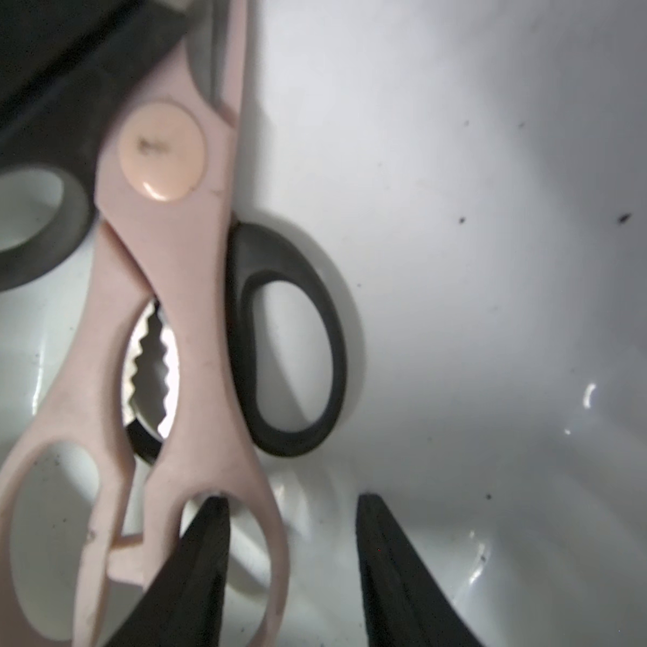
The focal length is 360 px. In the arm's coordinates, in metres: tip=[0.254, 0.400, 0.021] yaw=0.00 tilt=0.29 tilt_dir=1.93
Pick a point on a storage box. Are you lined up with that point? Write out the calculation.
Storage box: pixel (537, 281)
Where the gripper would land: (277, 508)
Error right in the picture ~ 0.058 m
Error up in the picture ~ 0.061 m
Picture right, in the arm's axes = (cos(yaw), sin(yaw)) = (cos(0.00), sin(0.00)) = (1.000, 0.000)
Picture up, in the arm's axes = (-sin(yaw), cos(yaw)) = (0.000, 1.000)
Move = error right * picture right + error up * picture up = 0.058 * (1.000, 0.000) + 0.061 * (0.000, 1.000) = (0.058, 0.061) m
New position = tip + move = (0.254, 0.400) + (0.058, 0.061) = (0.312, 0.461) m
Distance to move = sqrt(0.058**2 + 0.061**2) = 0.084 m
Lined up (within 0.02 m)? 0.084 >= 0.02, so no
